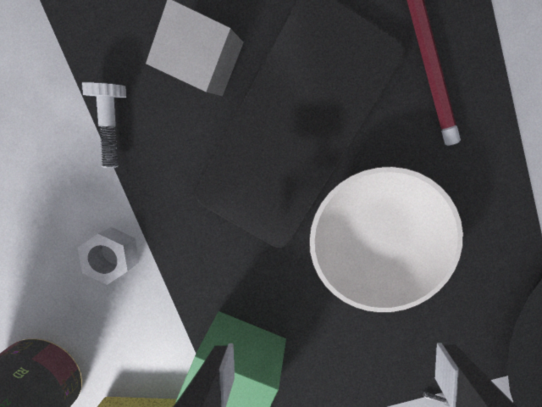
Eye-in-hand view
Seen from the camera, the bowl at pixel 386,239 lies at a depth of 24.9 centimetres.
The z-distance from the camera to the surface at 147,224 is 27.3 centimetres.
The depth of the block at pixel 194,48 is 20.7 centimetres.
